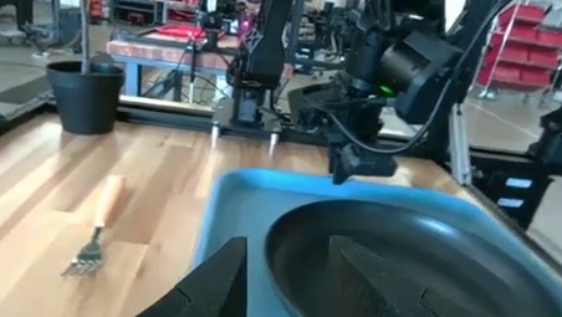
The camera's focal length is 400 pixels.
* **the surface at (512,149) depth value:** 83.5 cm
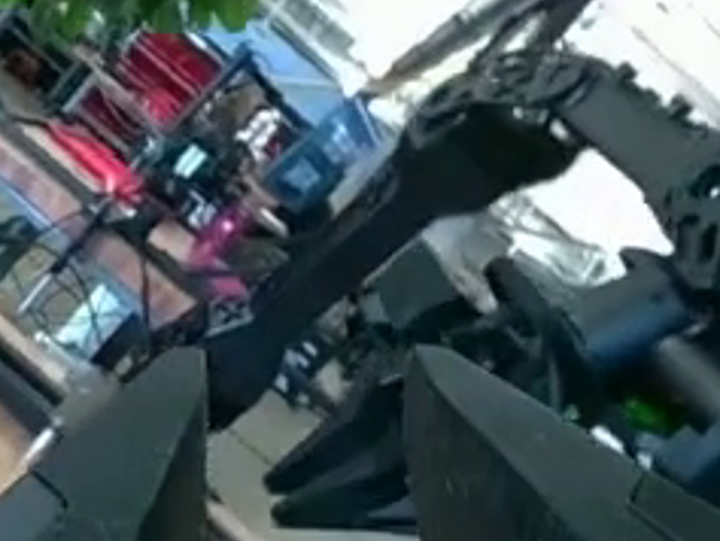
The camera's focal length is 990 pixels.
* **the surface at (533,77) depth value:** 63.1 cm
